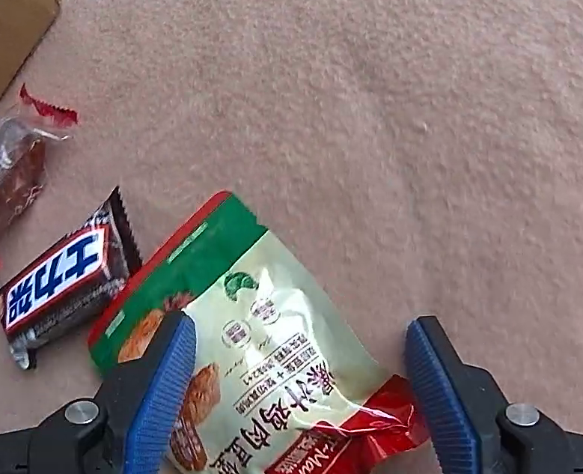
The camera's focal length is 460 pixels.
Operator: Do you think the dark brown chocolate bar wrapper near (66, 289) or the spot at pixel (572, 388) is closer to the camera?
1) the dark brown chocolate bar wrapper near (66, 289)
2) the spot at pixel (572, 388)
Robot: 2)
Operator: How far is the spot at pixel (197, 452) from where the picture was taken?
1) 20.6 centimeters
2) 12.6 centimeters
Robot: 2)
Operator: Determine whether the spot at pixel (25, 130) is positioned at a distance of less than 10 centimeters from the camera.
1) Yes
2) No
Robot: 2)
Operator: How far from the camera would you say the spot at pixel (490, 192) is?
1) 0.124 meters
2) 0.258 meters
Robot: 1)
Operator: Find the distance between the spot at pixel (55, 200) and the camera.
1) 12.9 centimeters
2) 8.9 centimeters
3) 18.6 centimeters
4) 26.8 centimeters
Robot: 3)
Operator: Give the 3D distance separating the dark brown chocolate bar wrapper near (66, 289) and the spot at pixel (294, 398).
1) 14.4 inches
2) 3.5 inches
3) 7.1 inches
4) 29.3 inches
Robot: 2)
